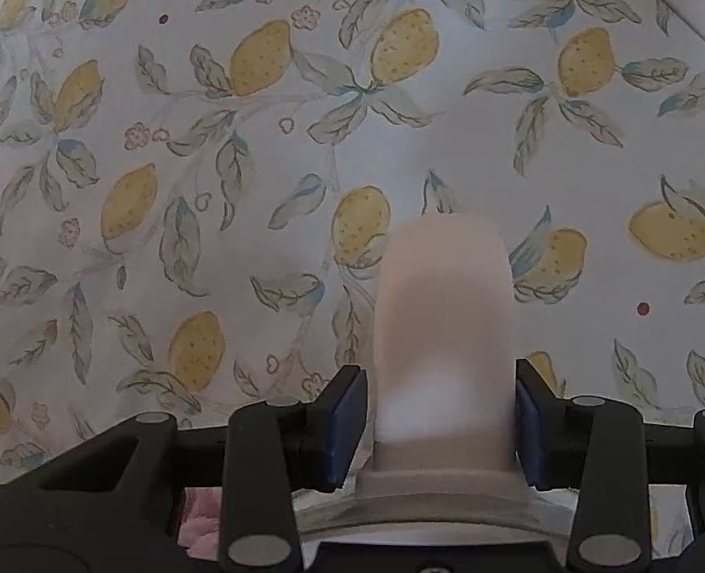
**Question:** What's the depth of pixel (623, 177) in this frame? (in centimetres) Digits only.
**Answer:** 25.7

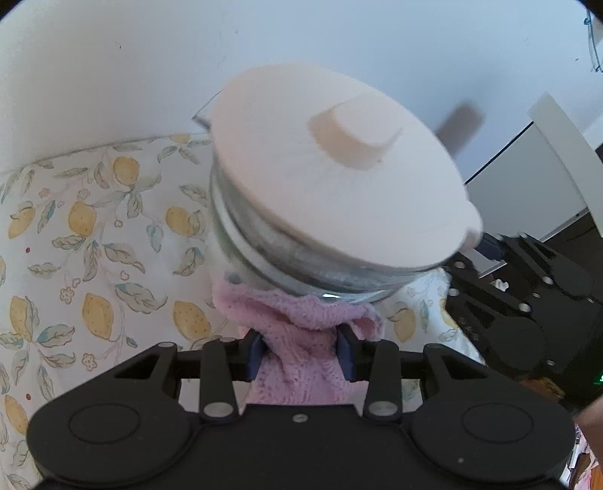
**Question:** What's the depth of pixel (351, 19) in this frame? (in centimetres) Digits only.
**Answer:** 22.9

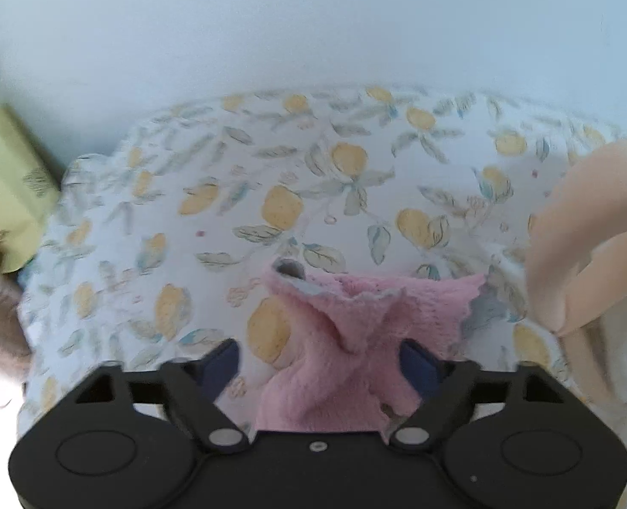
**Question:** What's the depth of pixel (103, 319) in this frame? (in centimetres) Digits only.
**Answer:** 24.6

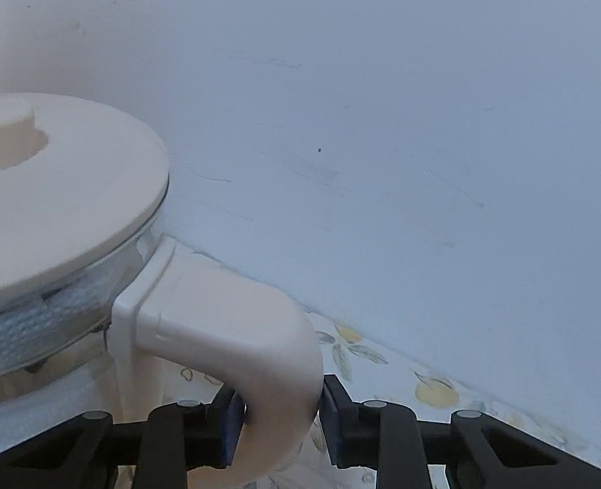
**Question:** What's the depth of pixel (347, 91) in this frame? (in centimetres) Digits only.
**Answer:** 34.2

